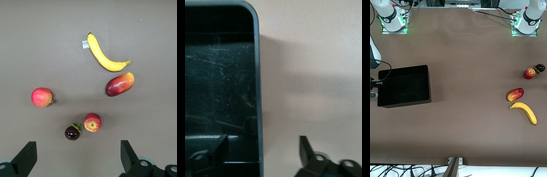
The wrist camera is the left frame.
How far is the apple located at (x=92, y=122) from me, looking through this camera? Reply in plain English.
Roughly 21.4 inches from the viewpoint.
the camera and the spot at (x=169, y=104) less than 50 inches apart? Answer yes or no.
yes
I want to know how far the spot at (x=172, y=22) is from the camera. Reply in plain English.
Close to 21.0 inches.
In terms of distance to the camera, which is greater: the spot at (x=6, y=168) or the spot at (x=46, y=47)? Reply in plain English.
The spot at (x=46, y=47) is farther.
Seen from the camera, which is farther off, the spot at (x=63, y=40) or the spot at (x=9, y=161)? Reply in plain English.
The spot at (x=9, y=161) is deeper.
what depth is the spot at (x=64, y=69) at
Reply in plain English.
Around 22.6 inches.
